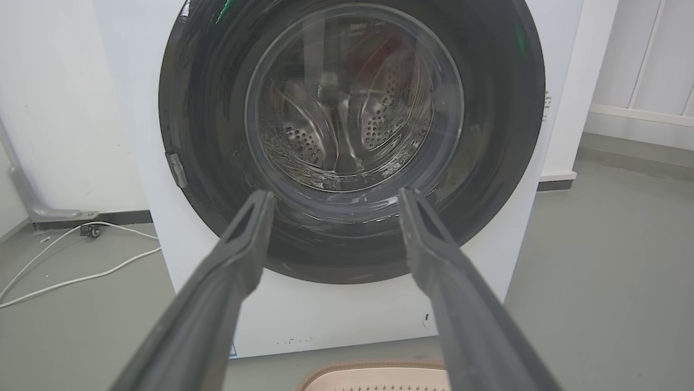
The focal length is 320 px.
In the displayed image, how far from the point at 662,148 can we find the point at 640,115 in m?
0.190

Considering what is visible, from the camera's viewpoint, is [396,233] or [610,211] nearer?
[396,233]

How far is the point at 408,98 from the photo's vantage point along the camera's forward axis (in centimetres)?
48.0

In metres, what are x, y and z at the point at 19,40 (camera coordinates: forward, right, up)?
(0.806, -0.900, 0.425)

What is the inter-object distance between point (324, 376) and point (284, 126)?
0.377m

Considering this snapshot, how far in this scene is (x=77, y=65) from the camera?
858mm

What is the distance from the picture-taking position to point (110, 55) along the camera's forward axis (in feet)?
1.199

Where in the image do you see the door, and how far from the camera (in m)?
(200,122), 0.394 m

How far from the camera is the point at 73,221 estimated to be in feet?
3.529

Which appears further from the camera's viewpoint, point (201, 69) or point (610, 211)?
point (610, 211)

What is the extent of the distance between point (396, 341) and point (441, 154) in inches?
16.61

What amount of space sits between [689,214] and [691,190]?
23.4cm

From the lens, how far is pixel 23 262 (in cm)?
94.6

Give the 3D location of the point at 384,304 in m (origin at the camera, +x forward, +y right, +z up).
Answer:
(0.613, 0.070, -0.203)

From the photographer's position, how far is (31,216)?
103.1 centimetres

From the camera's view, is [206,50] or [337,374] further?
[337,374]

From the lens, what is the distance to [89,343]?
706 millimetres

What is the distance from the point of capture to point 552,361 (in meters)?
0.646
